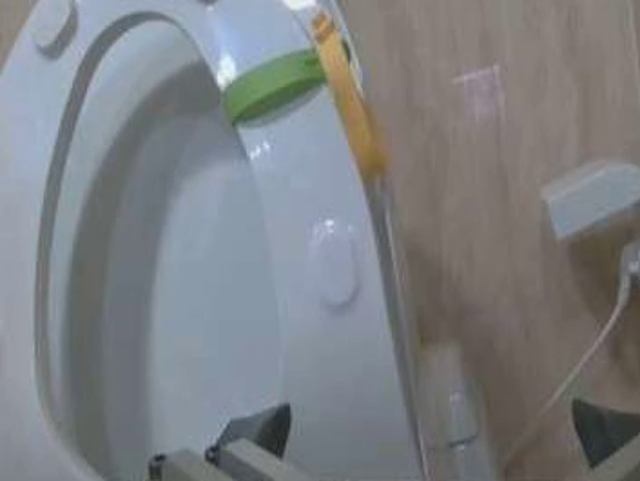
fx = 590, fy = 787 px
Of pixel (87, 431) and pixel (387, 418), the more remote from the camera is pixel (87, 431).
Of pixel (591, 327) and pixel (232, 211), the more remote from the camera is pixel (591, 327).
Pixel (66, 338) has a depth from the camera of 21 inches.
In camera coordinates, pixel (93, 122) has a depth of 21 inches.
The camera sees pixel (40, 53) at a depth of 21 inches.
Pixel (387, 418) and pixel (40, 53) sit about 14 inches from each other.
